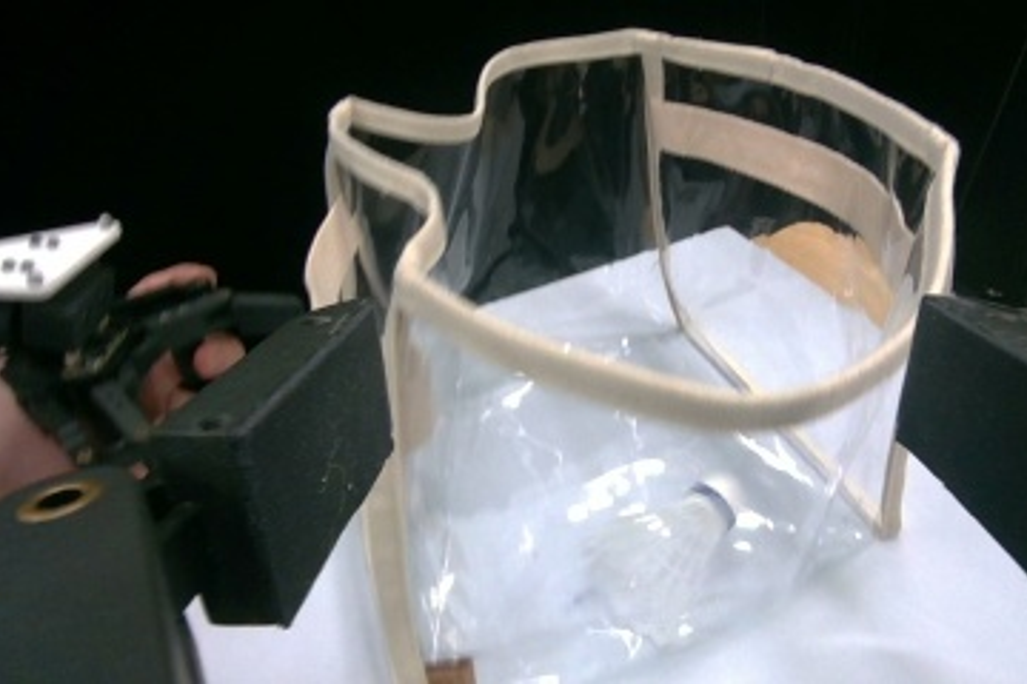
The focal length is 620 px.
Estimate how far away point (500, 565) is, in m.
0.32
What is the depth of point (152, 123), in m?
0.55
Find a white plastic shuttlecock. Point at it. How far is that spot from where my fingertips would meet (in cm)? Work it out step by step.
Where the fingertips would meet: at (649, 389), depth ≈ 11.2 cm
White plastic shuttlecock: at (654, 548), depth ≈ 32.0 cm
Ahead = object depth − fingertip depth = 32.0 − 11.2 = 20.8 cm
Right of the fingertips ≈ 2.0 cm
Down from the fingertips ≈ 9.8 cm
Straight-line distance = √(ahead² + right² + down²) = √(20.8² + 2.0² + 9.8²) = 23.1 cm
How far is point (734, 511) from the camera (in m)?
0.33
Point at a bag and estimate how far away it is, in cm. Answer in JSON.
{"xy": [717, 246], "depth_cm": 54.7}
